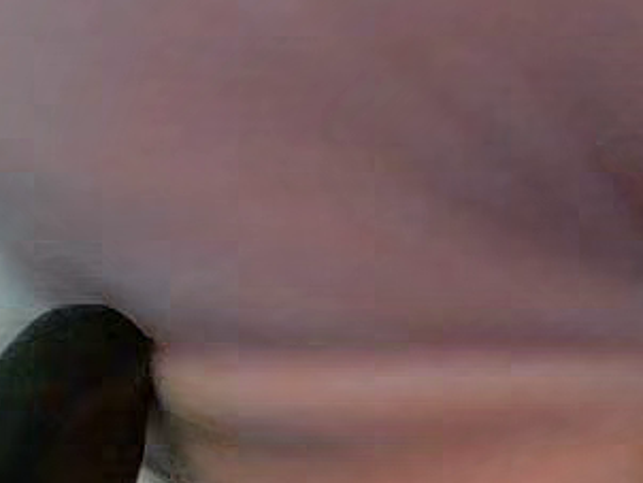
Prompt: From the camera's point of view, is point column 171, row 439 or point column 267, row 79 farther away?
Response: Point column 171, row 439

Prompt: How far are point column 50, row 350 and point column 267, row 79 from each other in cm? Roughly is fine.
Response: Approx. 3 cm

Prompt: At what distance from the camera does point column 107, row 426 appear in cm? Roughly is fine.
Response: Approx. 8 cm

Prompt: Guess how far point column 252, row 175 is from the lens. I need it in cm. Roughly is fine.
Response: Approx. 8 cm

